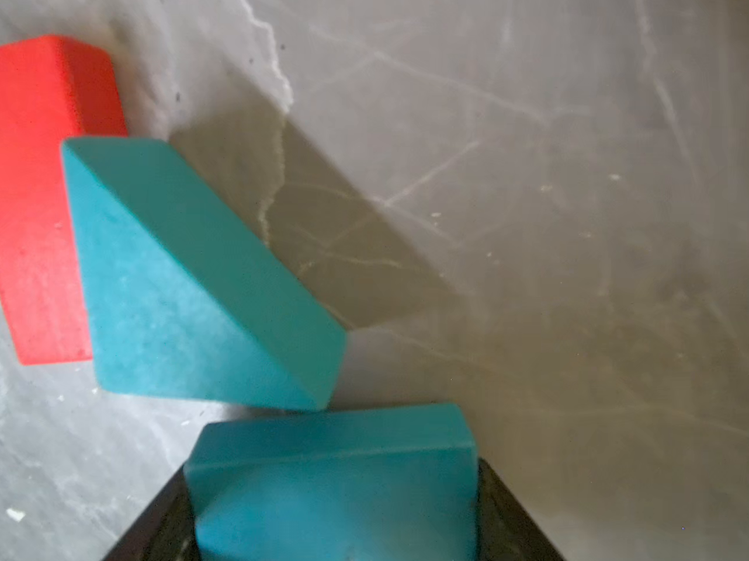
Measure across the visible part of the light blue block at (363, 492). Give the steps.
Real size ≈ 5.6 cm
Endpoints: (193, 505), (477, 484)
Size in the image = √((477 − 193)² + (505 − 484)²) = 285 px
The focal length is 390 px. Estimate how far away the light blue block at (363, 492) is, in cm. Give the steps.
Distance = focal length × real size ÷ size in the image = 390 × 5.6 ÷ 285 = 7.7 cm
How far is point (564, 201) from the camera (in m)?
0.081
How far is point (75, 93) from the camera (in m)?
0.074
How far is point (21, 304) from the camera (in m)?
0.082
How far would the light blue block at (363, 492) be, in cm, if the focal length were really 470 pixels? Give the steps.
Distance = focal length × real size ÷ size in the image = 470 × 5.6 ÷ 285 = 9.2 cm
